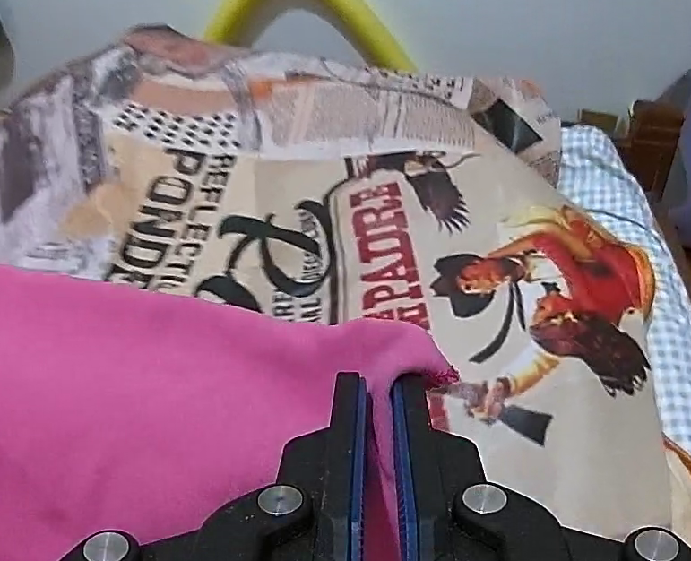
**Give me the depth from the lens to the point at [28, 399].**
About 13.8 cm

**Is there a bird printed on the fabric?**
Yes, there is.

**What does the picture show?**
A black gripper pinches the edge of a pink cloth over a fabric printed with text and illustrated figures, with blue-and-white checked fabric beside it.

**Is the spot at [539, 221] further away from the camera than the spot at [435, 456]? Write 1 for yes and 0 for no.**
1

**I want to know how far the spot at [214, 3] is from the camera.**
About 120.0 cm

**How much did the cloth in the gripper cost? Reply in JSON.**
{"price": null, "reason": "can't tell from the photo"}

